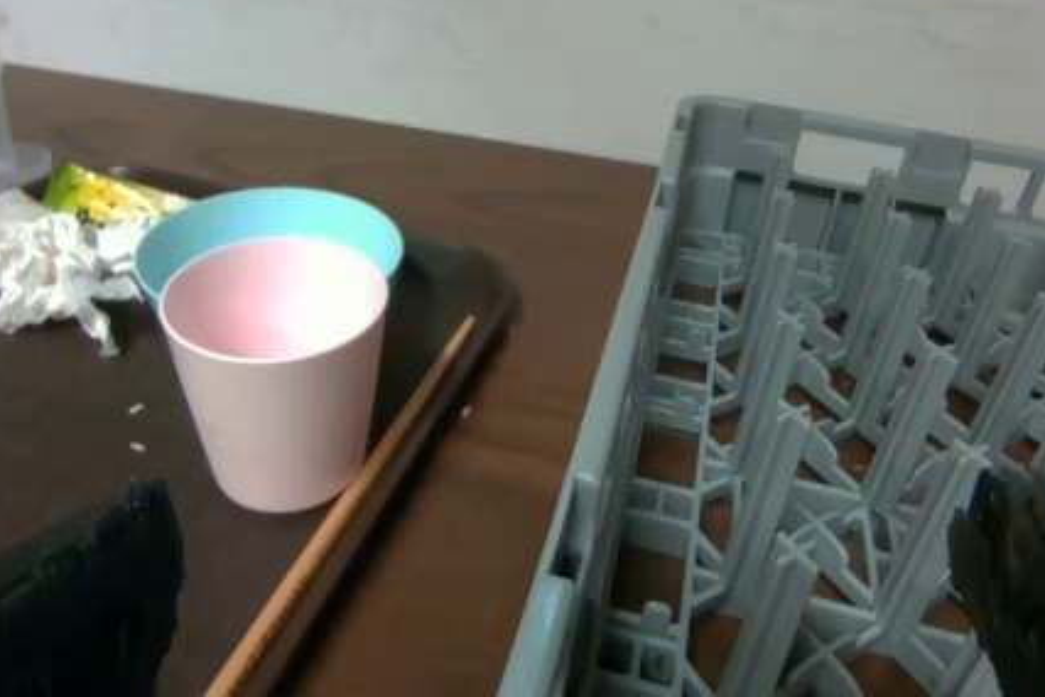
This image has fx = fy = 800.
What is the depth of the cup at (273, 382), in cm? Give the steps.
Actual size ~ 9.9 cm
Edges: (273, 239), (273, 511)
Size in pixels = 511 - 239 = 272 px
Depth = focal length * actual size / size in pixels = 800 * 9.9 / 272 = 29.1 cm
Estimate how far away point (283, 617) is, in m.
0.251
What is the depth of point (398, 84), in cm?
62.8
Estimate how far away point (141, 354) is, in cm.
36.3
